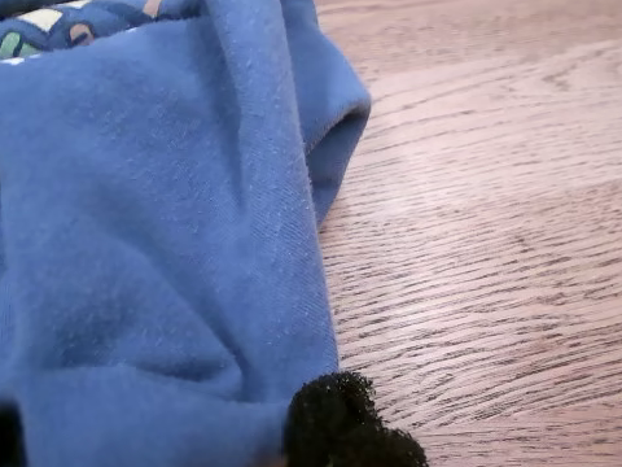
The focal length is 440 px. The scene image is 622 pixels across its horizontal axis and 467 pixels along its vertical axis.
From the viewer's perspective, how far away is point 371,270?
0.151 metres

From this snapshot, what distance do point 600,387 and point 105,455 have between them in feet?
0.441

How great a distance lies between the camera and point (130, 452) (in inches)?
3.68

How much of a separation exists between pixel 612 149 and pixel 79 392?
0.650 ft

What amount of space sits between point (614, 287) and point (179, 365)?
0.137 meters

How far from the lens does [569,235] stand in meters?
0.159

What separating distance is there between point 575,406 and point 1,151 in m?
0.170

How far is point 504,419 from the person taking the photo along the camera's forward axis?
12.8cm

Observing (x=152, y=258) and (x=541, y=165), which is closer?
(x=152, y=258)

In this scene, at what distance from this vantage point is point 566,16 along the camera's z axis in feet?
0.717

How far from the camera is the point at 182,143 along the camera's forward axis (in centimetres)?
12.2

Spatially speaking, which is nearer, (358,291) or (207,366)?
(207,366)

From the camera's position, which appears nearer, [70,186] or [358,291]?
[70,186]

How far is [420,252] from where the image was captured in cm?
15.5

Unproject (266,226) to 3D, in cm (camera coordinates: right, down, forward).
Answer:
(-1.2, -0.2, 11.6)

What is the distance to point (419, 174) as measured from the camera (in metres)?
0.172

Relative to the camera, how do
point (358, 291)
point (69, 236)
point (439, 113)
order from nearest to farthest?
point (69, 236) < point (358, 291) < point (439, 113)

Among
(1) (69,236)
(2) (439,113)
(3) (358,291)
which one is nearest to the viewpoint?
(1) (69,236)

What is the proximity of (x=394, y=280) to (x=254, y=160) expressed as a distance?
0.210ft

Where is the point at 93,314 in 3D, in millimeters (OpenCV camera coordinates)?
(-53, 20, 103)

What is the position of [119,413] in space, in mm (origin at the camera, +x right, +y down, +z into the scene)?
(-44, 41, 97)

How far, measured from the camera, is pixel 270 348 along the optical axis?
11.2 centimetres

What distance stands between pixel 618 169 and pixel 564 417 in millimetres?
96
